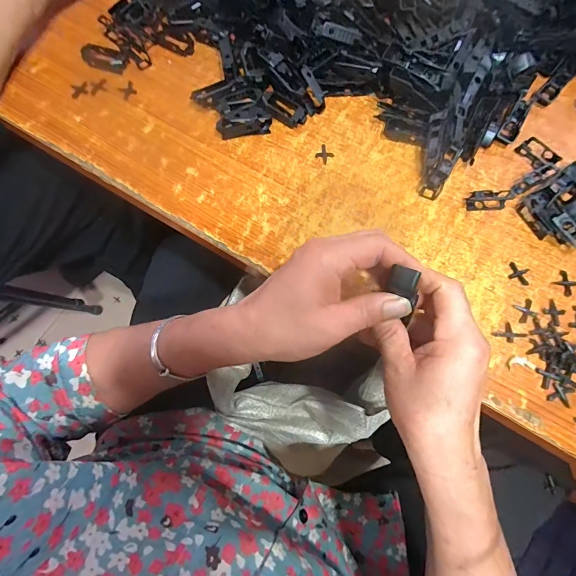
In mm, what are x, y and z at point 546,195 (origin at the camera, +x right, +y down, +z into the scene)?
(252, -90, 334)

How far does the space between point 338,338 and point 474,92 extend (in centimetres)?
30.9

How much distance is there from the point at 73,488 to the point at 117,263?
1.483ft

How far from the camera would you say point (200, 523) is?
258 millimetres

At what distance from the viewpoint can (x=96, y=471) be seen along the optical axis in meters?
0.219

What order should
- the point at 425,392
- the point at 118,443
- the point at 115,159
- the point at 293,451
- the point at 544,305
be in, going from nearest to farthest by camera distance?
1. the point at 425,392
2. the point at 544,305
3. the point at 115,159
4. the point at 118,443
5. the point at 293,451

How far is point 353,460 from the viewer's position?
0.748 meters

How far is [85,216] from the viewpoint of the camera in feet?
1.713

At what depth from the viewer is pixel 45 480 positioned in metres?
0.186

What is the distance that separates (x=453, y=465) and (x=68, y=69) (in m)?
0.540

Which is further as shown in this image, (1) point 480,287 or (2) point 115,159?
(2) point 115,159

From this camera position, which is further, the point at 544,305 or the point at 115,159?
the point at 115,159

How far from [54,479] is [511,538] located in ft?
1.463

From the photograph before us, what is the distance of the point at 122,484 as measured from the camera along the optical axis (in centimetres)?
23.9

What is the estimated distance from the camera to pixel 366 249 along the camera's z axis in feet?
0.722

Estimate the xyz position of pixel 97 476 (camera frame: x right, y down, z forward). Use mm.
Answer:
(-121, 120, 219)

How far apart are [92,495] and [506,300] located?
1.164 feet

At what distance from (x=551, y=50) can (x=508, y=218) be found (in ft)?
0.665

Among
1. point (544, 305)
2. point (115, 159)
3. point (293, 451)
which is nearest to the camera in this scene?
point (544, 305)

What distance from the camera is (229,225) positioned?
1.099ft

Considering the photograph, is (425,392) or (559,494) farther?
(559,494)

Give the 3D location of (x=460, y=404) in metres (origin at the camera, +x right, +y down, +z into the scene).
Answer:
(0.107, 0.072, 0.213)

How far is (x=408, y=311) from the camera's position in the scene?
23.3 centimetres
